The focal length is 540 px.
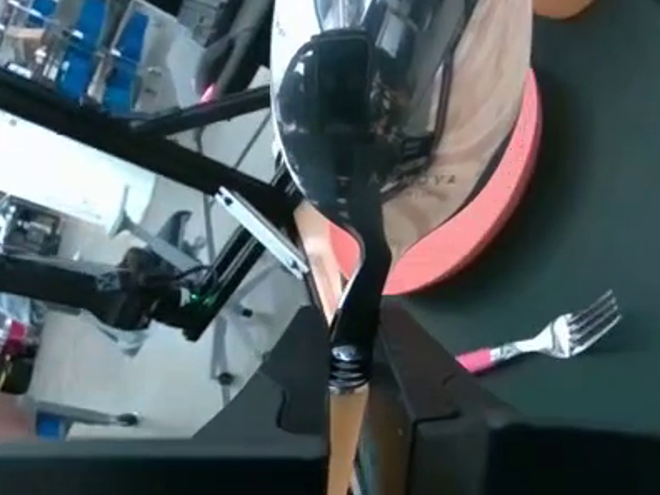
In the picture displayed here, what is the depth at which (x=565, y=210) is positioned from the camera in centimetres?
39.8

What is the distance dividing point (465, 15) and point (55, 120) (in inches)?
23.13

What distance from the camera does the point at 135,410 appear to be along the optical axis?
2.66 metres

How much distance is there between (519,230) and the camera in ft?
1.39

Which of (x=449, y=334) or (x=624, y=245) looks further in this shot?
(x=449, y=334)

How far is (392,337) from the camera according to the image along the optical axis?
0.290 feet

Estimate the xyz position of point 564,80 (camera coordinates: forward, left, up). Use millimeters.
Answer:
(435, -180, 129)

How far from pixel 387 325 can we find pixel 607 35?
413 millimetres

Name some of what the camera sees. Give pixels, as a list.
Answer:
- orange handle (347, 410)

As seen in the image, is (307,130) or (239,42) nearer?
(307,130)

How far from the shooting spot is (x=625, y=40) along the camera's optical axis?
1.316 feet

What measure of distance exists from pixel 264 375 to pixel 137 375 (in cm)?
298.0

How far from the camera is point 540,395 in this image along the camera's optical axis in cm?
36.8

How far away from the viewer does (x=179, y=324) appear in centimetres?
82.3

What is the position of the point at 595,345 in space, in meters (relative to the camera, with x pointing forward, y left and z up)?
(0.351, -0.163, -0.061)

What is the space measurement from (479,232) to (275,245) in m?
0.33

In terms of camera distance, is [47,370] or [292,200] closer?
[292,200]

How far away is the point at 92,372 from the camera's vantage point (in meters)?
3.35
